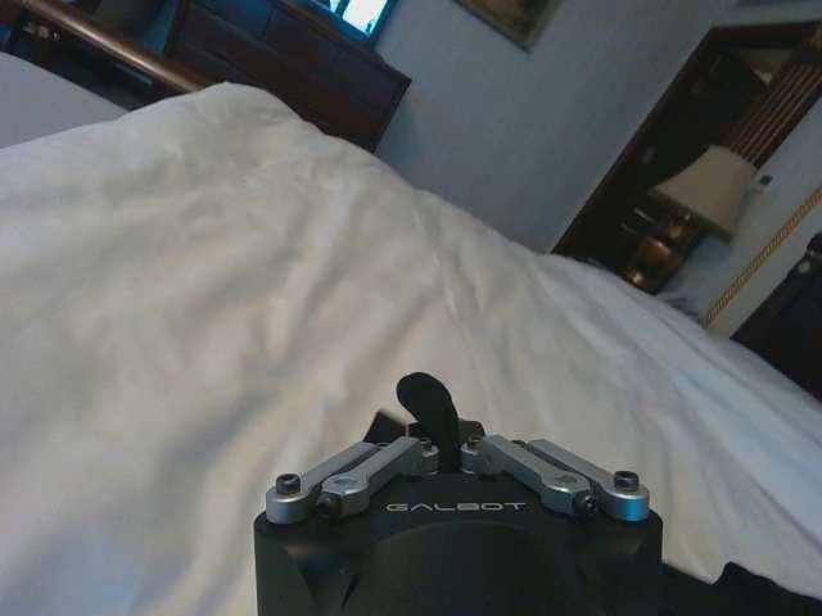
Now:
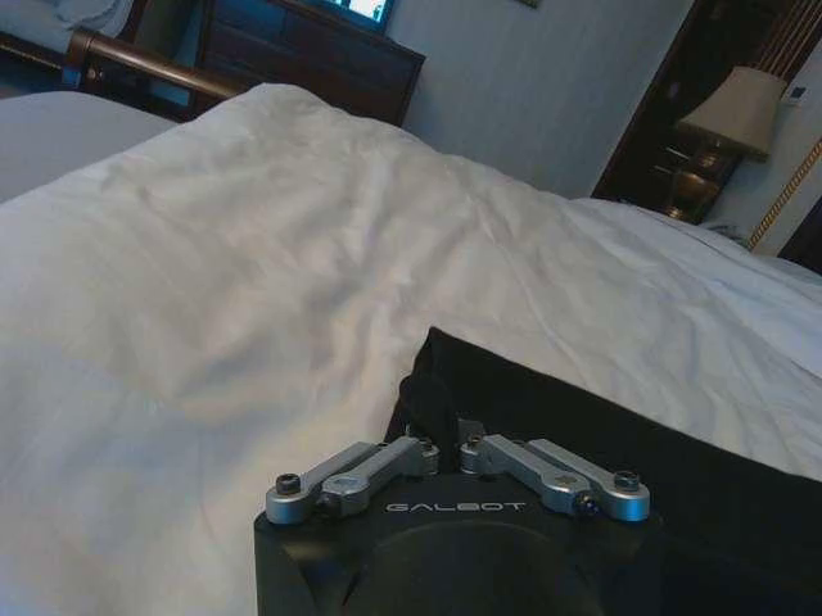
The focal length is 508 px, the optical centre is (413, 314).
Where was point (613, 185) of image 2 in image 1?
[578, 239]
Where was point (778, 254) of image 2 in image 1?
[733, 336]
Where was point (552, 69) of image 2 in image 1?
[536, 115]
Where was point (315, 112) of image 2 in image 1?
[279, 124]
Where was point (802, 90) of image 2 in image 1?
[769, 179]
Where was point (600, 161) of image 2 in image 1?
[570, 211]
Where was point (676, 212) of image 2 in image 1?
[638, 277]
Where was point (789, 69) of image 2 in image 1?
[759, 156]
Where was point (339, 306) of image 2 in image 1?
[227, 444]
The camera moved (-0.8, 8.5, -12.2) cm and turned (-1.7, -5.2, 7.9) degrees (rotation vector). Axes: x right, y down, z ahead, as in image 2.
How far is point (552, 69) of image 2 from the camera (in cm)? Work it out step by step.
Match in image 1: (536, 115)
Lens distortion: small
Corrected for the turn = (536, 115) rotated by (1.7, 5.2, -7.9) degrees = (557, 73)
Shift in x = 557 - 552 = 5 px, too small to triangulate
Depth by eye ≈ 333.2 cm
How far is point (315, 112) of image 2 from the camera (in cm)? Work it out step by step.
Match in image 1: (279, 124)
Lens distortion: small
Corrected for the turn = (279, 124) rotated by (1.7, 5.2, -7.9) degrees = (301, 128)
Shift in y = 128 - 112 = 16 px
Pixels from centre = 128 - 314 = -186 px
Depth = (focal length * move down - pixels from centre * move ahead) / shift = (508 * 8.5 - (-186) * (-12.2)) / 16 = (4318 - 2269.2) / 16 = 2048.8 / 16 = 128.1 cm
